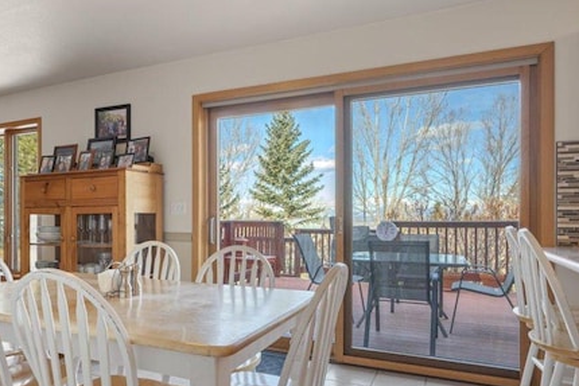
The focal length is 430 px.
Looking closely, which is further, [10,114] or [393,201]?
[10,114]

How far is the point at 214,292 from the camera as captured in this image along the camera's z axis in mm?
1872

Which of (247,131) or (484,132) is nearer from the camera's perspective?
(484,132)

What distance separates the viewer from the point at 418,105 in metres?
3.03

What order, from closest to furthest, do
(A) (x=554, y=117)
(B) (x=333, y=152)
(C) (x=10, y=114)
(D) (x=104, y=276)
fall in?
(D) (x=104, y=276)
(A) (x=554, y=117)
(B) (x=333, y=152)
(C) (x=10, y=114)

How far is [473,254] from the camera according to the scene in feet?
9.51

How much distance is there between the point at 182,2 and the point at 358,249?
2001mm

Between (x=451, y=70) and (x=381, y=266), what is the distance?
1366 millimetres

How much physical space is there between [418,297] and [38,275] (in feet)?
8.12

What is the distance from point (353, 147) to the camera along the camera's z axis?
3148mm

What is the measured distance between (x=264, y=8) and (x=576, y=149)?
198cm

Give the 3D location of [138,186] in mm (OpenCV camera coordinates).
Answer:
(-1205, -52, 3267)

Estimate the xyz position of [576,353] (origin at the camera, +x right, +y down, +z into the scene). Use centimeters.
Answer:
(97, 55, 153)

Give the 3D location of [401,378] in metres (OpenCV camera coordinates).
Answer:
(0.72, 1.22, 2.81)

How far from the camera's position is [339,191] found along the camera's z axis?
3.09 metres

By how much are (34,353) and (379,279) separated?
2.35 meters

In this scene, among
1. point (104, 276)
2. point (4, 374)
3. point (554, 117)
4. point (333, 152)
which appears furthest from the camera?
point (333, 152)

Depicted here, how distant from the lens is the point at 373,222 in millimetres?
3077

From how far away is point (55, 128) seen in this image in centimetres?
397

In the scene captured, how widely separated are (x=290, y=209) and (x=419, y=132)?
107 centimetres

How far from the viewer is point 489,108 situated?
2.89 metres

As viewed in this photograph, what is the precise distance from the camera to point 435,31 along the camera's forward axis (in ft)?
9.41

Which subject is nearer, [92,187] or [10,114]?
[92,187]
